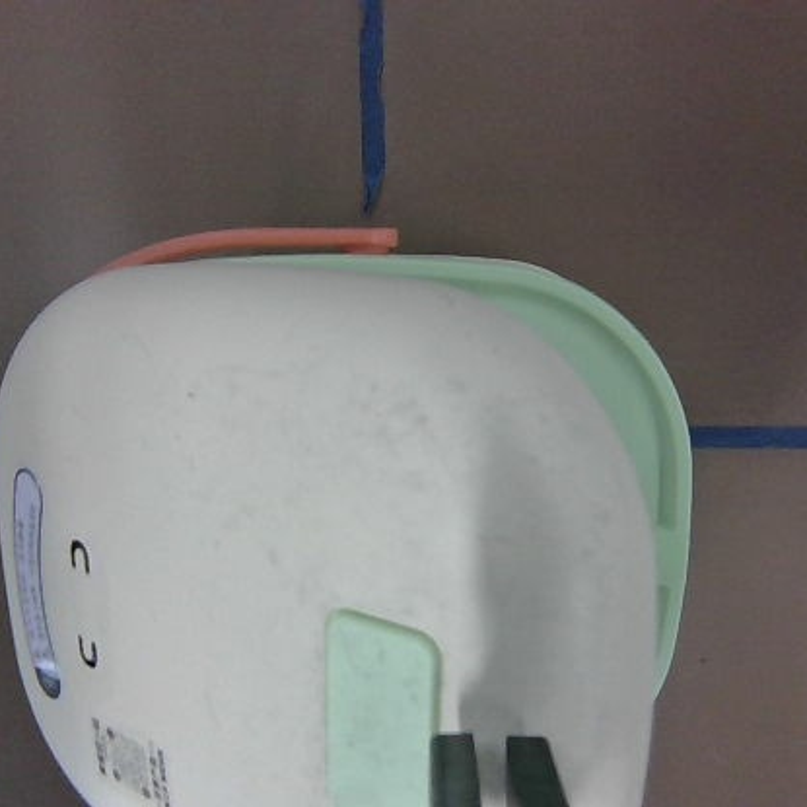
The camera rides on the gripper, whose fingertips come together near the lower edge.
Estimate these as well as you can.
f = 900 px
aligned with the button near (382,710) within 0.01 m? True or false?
False.
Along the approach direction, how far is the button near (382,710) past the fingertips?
35 mm.
